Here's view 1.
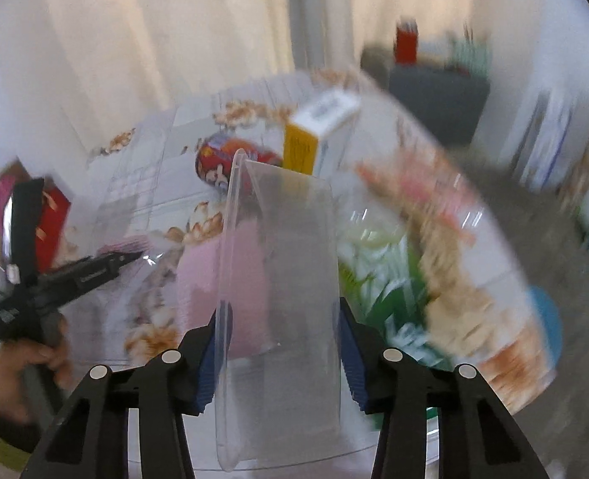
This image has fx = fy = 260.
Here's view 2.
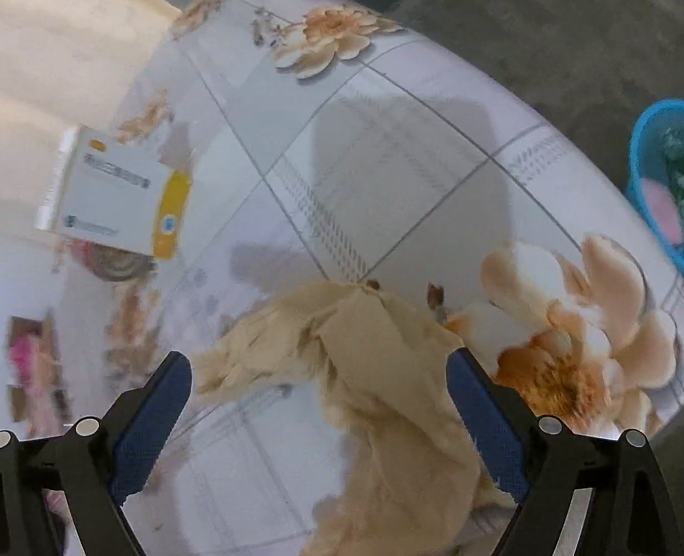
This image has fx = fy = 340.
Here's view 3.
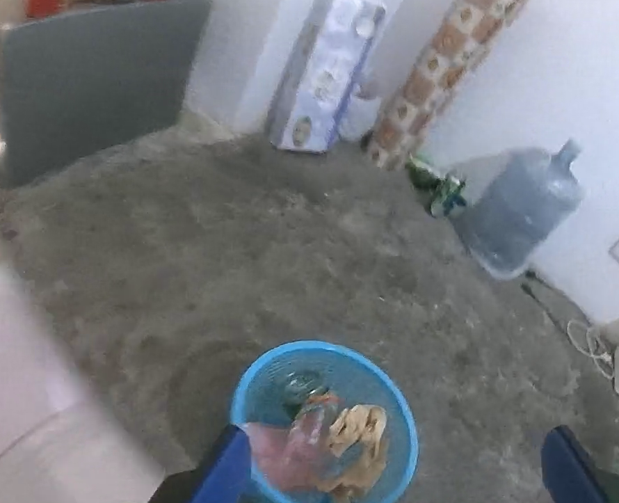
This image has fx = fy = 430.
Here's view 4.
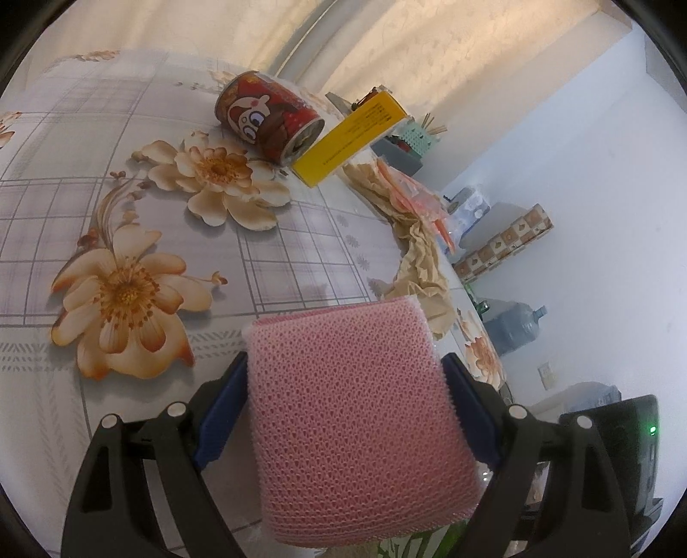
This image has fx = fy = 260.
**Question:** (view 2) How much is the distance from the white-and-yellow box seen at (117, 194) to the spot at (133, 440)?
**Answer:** about 20.5 centimetres

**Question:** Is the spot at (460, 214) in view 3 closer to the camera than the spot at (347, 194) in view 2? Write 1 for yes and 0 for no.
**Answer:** 0

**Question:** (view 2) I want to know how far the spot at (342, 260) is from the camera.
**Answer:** about 16.1 centimetres

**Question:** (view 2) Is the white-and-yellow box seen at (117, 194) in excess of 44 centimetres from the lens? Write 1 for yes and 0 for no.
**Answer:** 0

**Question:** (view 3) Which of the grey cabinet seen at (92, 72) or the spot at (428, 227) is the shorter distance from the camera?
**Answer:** the grey cabinet seen at (92, 72)

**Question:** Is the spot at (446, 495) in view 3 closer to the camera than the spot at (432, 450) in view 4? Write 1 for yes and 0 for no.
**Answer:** 0

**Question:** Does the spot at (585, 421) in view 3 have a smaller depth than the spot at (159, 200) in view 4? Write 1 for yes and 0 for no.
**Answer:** 0

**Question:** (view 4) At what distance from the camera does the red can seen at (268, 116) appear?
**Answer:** about 17.7 centimetres

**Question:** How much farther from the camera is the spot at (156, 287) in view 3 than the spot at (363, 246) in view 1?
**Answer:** 58.9 centimetres

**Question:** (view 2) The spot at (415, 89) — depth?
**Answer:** about 15.3 centimetres

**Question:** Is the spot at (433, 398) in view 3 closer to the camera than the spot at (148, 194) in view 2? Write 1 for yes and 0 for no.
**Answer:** 0

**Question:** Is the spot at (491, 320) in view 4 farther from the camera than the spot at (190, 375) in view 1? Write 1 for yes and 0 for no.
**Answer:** 1

